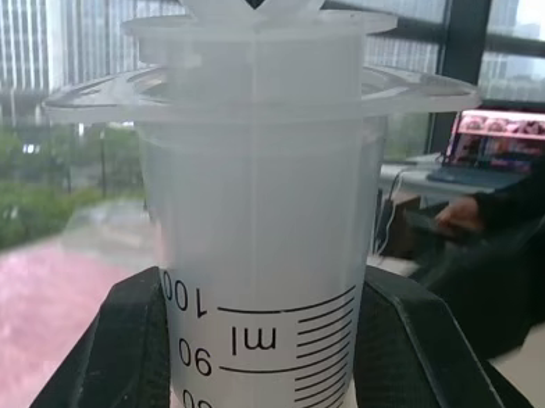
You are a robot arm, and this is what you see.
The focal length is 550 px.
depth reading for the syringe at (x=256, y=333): 3.0 inches
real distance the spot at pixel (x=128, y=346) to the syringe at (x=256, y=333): 0.7 inches
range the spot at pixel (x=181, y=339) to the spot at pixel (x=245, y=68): 1.6 inches
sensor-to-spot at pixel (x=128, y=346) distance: 2.7 inches
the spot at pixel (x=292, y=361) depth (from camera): 3.1 inches
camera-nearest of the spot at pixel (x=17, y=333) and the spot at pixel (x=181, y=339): the spot at pixel (x=181, y=339)
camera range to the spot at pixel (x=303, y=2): 2.9 inches
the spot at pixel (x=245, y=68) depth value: 2.7 inches
